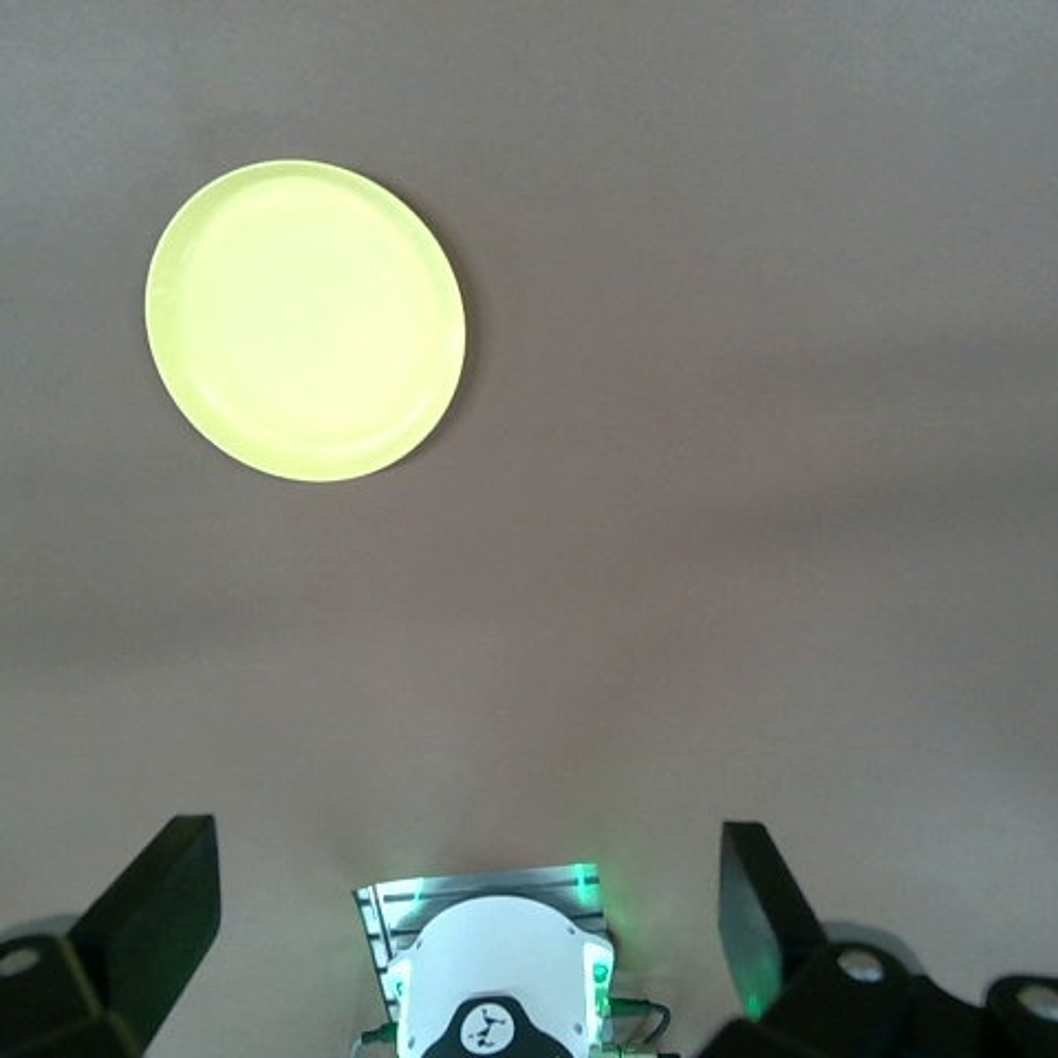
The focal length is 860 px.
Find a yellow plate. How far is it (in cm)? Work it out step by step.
Location: (305, 318)
Edges: (187, 202), (424, 439)
Size in pixels = √((424 - 187)² + (439 - 202)²) = 335 px
Real size ≈ 18.6 cm
Depth = focal length × real size / size in pixels = 860 × 18.6 / 335 = 47.7 cm
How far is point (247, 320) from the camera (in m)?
0.503
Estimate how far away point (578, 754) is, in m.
0.636
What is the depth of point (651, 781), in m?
0.647
